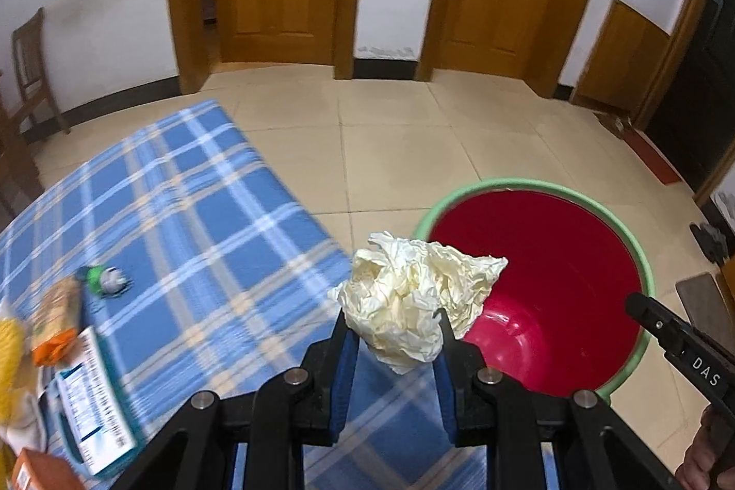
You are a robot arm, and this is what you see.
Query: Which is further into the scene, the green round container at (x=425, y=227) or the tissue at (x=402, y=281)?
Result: I think the green round container.
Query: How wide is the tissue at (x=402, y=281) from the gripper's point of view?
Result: I'd estimate 5.3 cm.
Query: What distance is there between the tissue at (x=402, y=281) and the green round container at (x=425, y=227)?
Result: I get 16.6 cm.
